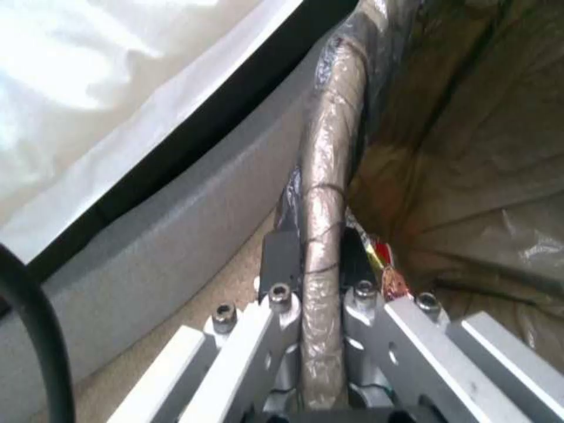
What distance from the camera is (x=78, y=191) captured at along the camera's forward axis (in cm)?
25.9

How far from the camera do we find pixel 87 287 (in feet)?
1.261

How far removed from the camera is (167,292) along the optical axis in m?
0.500

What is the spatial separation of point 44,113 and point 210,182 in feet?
0.790

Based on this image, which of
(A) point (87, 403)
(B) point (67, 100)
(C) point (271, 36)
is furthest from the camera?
(A) point (87, 403)

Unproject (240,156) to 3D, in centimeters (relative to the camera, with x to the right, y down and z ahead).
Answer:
(-6.3, -6.6, 45.4)

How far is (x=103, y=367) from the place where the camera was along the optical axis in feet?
1.603

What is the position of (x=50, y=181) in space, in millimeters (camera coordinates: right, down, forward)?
(-191, -19, 236)

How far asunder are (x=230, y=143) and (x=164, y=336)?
29.6 cm

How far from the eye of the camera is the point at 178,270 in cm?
48.8

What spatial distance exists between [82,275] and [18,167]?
19.1 centimetres

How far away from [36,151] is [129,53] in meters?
0.089

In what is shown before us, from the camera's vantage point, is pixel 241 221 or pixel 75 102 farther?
pixel 241 221

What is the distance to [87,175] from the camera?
0.841 ft

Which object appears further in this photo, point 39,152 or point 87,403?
point 87,403

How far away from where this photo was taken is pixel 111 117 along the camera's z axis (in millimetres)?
243

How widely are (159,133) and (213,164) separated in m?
0.150

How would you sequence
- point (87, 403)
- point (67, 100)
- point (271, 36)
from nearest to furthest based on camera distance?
1. point (67, 100)
2. point (271, 36)
3. point (87, 403)

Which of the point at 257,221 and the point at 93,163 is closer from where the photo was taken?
the point at 93,163

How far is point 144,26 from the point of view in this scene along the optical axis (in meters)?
0.226

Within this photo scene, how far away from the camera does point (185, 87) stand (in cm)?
28.0

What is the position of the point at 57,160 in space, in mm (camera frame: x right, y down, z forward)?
(-180, -31, 230)

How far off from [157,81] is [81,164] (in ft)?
0.276
